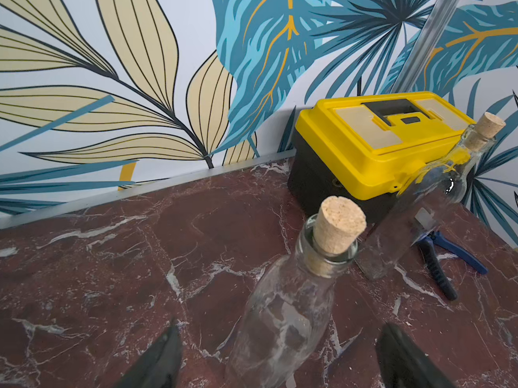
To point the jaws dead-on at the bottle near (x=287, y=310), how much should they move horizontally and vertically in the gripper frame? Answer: The gripper should go 0.4cm right and 5.3cm down.
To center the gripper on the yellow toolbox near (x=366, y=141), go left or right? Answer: My answer: right.
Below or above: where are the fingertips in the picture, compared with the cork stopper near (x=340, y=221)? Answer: The fingertips appear below the cork stopper near (x=340, y=221) in the picture.
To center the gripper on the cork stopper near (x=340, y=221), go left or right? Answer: My answer: right.
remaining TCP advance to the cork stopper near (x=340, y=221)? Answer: Around 4.0cm forward.
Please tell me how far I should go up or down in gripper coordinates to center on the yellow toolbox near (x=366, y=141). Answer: It's 3.0cm down in the gripper's frame.
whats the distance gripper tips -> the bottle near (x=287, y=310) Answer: The fingertips are 7.5cm from the bottle near (x=287, y=310).
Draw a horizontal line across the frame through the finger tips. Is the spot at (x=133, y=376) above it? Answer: No.
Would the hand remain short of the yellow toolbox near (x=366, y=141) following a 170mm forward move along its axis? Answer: yes
